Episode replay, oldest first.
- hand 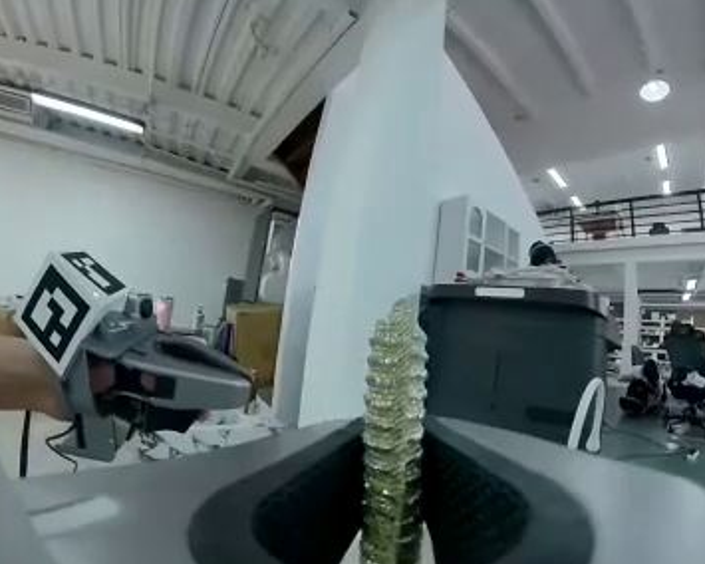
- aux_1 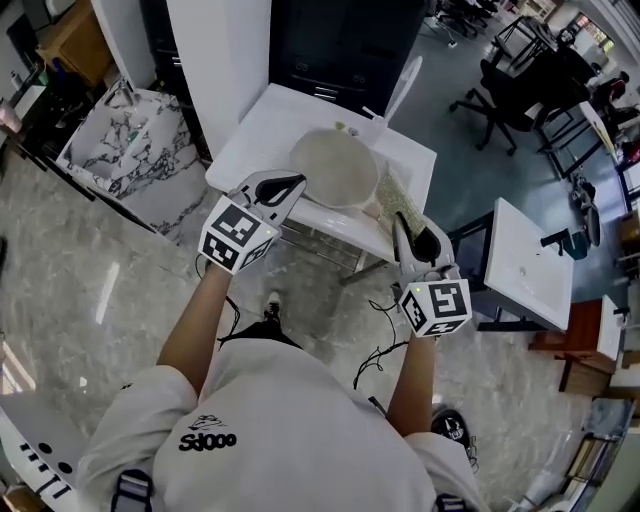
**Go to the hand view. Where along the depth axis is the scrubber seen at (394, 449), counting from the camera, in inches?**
3.7

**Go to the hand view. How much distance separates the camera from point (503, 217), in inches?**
92.2

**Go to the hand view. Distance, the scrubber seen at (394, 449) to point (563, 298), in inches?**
26.1

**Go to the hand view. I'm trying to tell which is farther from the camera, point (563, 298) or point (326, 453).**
point (563, 298)

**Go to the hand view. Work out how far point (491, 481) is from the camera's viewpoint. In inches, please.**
2.6

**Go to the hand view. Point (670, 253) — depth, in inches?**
126.9

